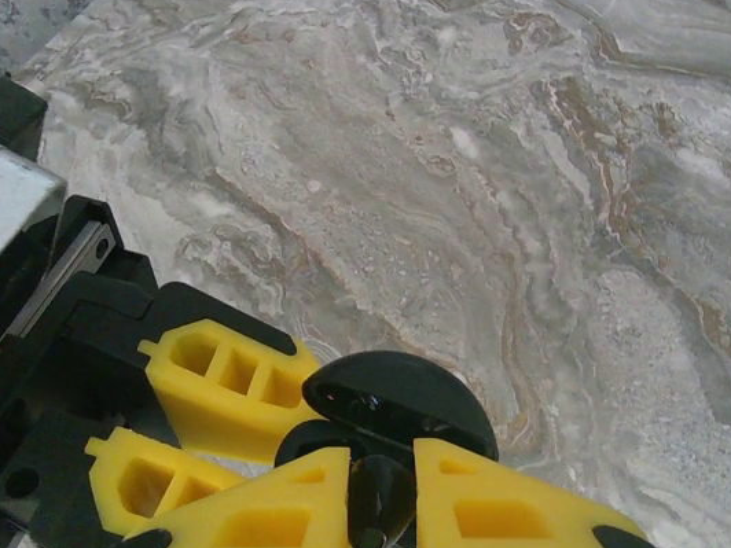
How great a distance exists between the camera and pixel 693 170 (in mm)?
341

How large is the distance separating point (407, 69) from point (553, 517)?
41.0cm

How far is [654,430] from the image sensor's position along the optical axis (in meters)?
0.28

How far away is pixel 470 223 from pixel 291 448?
263 mm

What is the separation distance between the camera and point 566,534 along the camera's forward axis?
6.2 centimetres

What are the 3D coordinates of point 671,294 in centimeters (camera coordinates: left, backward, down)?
(-18.1, -31.2, 1.2)

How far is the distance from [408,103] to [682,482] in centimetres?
30.5

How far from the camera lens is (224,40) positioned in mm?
484

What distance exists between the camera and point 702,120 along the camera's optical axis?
0.35 m

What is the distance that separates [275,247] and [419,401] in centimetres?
28.1

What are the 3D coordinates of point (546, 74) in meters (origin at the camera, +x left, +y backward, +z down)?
(-0.136, -0.397, -0.150)

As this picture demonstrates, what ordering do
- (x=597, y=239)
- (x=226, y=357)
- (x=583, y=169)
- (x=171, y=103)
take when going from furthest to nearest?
1. (x=171, y=103)
2. (x=583, y=169)
3. (x=597, y=239)
4. (x=226, y=357)

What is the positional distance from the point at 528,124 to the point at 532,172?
0.04m

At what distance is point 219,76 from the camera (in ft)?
1.53

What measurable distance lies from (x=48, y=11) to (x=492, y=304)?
568mm

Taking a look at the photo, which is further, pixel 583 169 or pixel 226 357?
pixel 583 169

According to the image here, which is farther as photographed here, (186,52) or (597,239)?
(186,52)

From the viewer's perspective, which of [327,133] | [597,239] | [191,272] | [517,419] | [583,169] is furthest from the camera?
[327,133]

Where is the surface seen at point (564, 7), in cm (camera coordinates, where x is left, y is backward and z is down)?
(-15.9, -42.2, -21.4)

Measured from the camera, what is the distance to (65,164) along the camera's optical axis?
457mm

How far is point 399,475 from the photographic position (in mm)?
93

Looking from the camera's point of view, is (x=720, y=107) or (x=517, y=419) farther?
(x=720, y=107)

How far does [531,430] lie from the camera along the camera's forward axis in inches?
11.68
